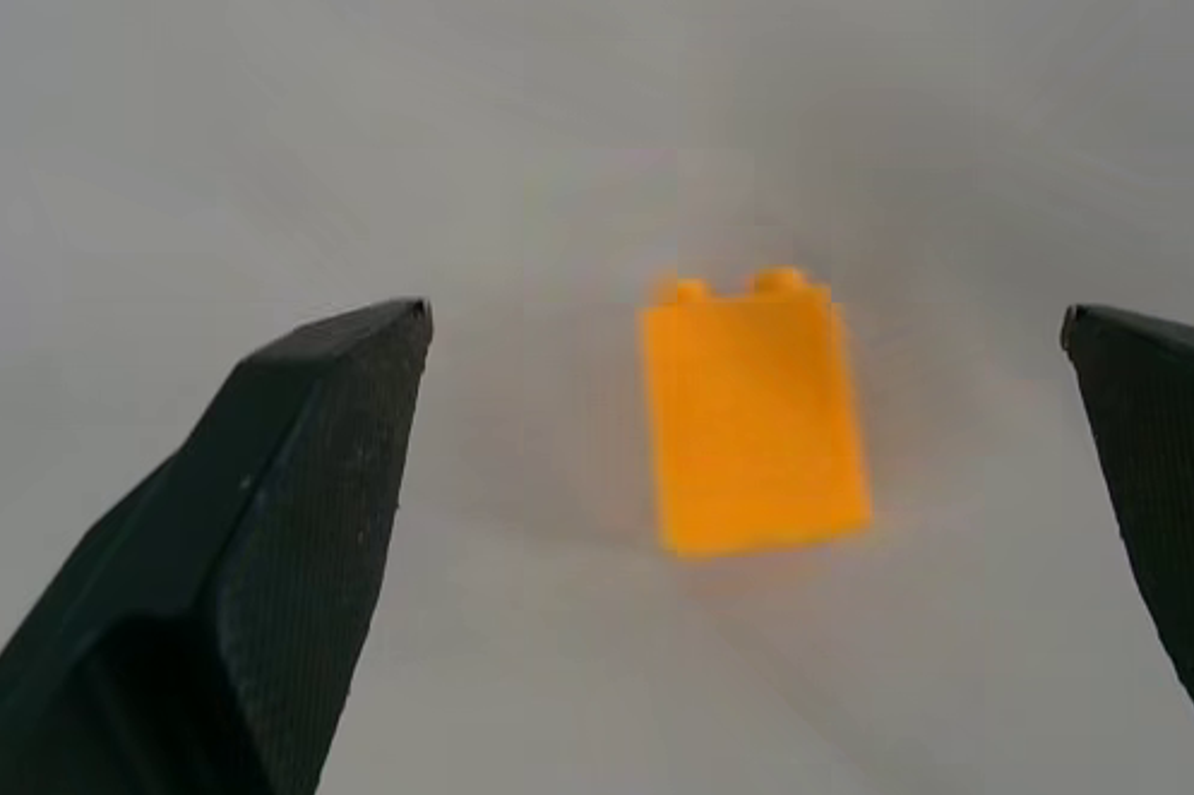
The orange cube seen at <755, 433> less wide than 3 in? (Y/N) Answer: Y
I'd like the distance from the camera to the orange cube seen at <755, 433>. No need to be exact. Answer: approximately 13 cm
